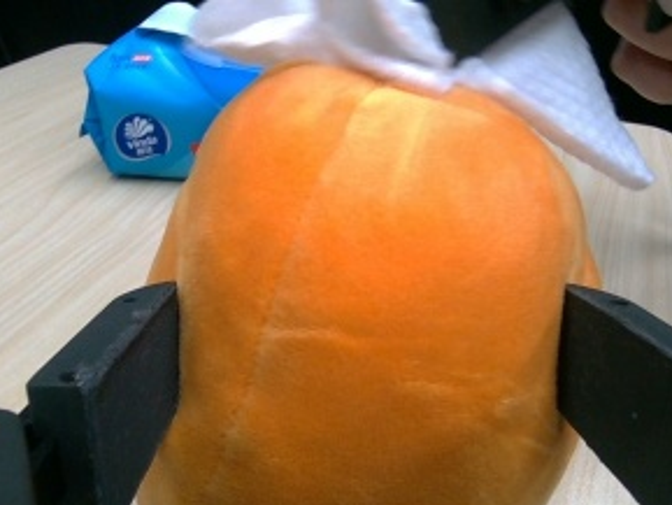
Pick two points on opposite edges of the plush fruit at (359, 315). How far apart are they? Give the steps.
Physical size ≈ 6.4 cm
Edges: (181, 307), (559, 324)
Apparent size = √((559 - 181)² + (324 - 307)²) = 378 px
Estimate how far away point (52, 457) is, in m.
0.061
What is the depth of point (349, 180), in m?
0.077
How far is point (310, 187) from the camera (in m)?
0.077
